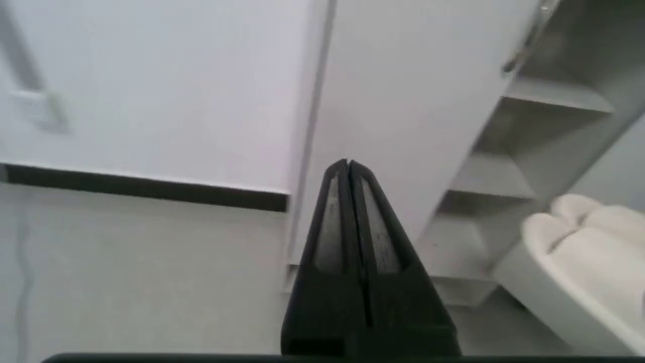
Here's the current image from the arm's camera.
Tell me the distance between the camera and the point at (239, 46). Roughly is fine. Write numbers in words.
seventy-two centimetres
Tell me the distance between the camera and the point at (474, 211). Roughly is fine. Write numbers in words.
ninety-three centimetres
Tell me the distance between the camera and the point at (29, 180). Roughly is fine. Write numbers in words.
ninety-one centimetres
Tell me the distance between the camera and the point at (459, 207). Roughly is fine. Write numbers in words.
ninety-seven centimetres
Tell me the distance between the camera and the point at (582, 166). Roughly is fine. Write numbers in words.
sixty centimetres
